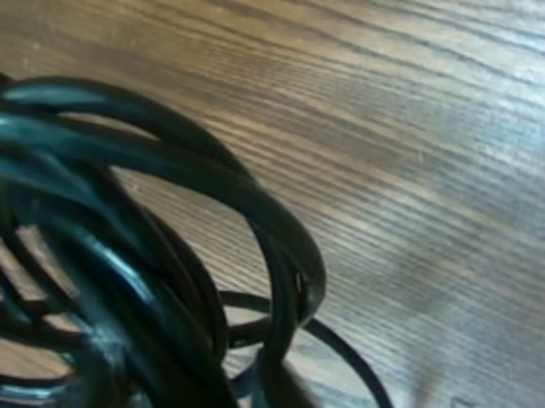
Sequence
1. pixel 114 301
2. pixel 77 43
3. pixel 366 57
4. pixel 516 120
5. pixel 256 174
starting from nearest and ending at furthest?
pixel 114 301 → pixel 516 120 → pixel 366 57 → pixel 256 174 → pixel 77 43

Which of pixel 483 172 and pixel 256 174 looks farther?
pixel 256 174

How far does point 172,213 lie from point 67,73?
96 millimetres

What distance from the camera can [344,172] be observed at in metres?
0.254

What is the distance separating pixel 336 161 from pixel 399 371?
0.083 metres

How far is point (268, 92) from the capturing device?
26.5 cm

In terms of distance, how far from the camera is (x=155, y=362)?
0.299ft

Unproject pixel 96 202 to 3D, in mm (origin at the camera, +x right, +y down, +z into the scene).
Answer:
(-25, 0, 90)

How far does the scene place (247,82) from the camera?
0.883 ft

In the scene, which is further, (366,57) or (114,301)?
(366,57)

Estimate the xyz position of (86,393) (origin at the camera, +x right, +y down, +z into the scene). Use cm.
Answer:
(-2.2, 2.2, 7.5)

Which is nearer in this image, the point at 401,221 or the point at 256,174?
the point at 401,221

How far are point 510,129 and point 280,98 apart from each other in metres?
0.088

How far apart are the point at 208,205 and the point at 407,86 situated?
100mm

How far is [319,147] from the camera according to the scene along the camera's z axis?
0.846 ft

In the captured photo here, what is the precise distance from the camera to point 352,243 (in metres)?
0.255

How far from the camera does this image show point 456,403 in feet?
0.800

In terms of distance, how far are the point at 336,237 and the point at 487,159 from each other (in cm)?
6.3

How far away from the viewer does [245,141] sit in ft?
0.893

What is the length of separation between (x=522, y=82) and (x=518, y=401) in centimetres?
10.9

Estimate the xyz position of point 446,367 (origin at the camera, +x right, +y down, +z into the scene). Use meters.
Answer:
(0.062, 0.059, 0.244)

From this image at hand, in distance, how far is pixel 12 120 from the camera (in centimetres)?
8.2

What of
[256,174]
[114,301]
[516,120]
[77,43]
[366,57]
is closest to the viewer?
[114,301]
